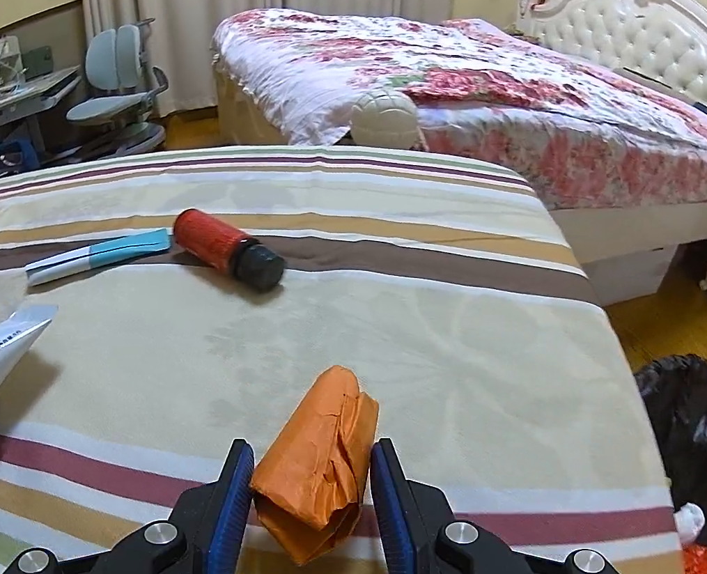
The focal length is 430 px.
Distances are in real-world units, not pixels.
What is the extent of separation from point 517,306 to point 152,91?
2358 mm

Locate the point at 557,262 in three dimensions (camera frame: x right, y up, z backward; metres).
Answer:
(0.129, 0.019, -0.251)

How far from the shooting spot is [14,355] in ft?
0.44

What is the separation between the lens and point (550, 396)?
16.7 centimetres

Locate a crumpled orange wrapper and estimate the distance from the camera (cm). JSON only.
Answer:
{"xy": [320, 462], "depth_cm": 10.2}

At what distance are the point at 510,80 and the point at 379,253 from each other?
2.328 ft

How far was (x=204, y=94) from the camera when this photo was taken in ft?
8.25

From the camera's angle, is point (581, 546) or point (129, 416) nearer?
point (581, 546)

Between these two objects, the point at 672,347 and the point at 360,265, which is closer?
the point at 360,265

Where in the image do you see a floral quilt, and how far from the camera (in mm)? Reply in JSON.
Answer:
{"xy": [487, 79], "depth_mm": 700}

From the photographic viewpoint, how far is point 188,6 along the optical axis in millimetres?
2104

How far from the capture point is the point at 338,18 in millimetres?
1809

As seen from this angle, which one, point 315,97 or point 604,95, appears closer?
point 315,97

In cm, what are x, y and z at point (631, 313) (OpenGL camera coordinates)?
(93.2, -5.5, -121.8)

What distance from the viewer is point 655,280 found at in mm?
1258

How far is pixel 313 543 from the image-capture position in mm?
94

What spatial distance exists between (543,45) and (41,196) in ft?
9.38

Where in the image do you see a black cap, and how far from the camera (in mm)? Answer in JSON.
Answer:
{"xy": [260, 267], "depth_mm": 200}

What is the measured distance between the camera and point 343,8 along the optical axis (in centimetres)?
247.4

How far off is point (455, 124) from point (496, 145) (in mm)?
94
